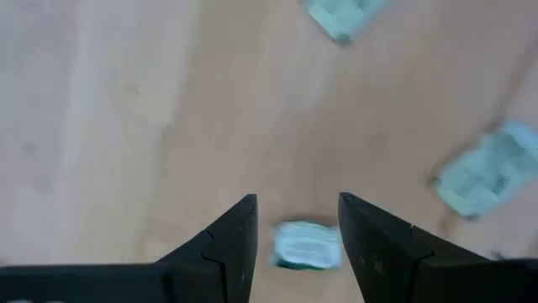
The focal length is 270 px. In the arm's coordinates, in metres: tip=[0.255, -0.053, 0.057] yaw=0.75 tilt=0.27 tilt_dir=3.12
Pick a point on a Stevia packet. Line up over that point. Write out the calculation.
Stevia packet: pixel (306, 245)
Where the gripper would land: (307, 168)
Gap right in the picture ≈ 0.001 m
Gap up in the picture ≈ -0.052 m
Picture right, in the arm's axes = (cos(yaw), sin(yaw)) = (cos(0.75), sin(0.75)) = (0.732, 0.682)
Picture up, in the arm's axes = (-sin(yaw), cos(yaw)) = (-0.682, 0.732)
Move = gap right * picture right + gap up * picture up = 0.001 * (0.732, 0.682) + (-0.052) * (-0.682, 0.732) = (0.036, -0.037) m
New position = tip + move = (0.255, -0.053) + (0.036, -0.037) = (0.291, -0.090) m
Distance to move = sqrt(0.036^2 + (-0.037)^2) = 0.052 m
Lined up to begin with (within 0.02 m)? 0.052 >= 0.02, so no
